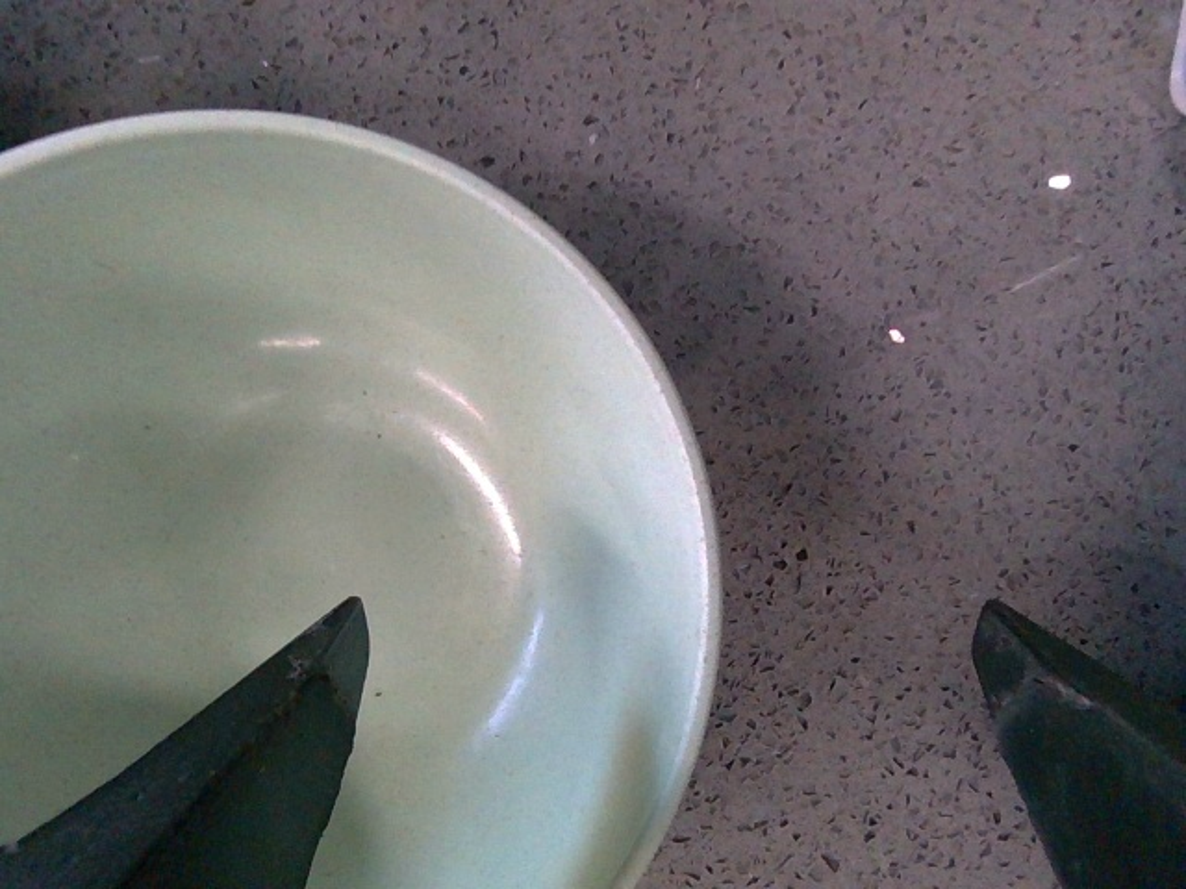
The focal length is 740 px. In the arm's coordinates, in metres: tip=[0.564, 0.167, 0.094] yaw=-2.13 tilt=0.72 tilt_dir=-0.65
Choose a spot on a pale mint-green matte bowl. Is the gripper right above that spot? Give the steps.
Pale mint-green matte bowl: at (310, 375)
Where the gripper would land: (625, 614)
Gap right in the picture ≈ -0.063 m
Gap up in the picture ≈ 0.046 m
Picture right, in the arm's axes = (cos(yaw), sin(yaw)) = (cos(-2.13), sin(-2.13)) = (-0.531, -0.848)
Picture up, in the arm's axes = (-sin(yaw), cos(yaw)) = (0.848, -0.531)
Move = gap right × picture right + gap up × picture up = -0.063 × (-0.531, -0.848) + 0.046 × (0.848, -0.531) = (0.072, 0.029) m
Target = tip + move = (0.564, 0.167) + (0.072, 0.029) = (0.636, 0.196) m
Length of the move = √(0.072² + 0.029²) = 0.078 m
Lined up (within 0.02 m)? 0.078 ≥ 0.02, so no
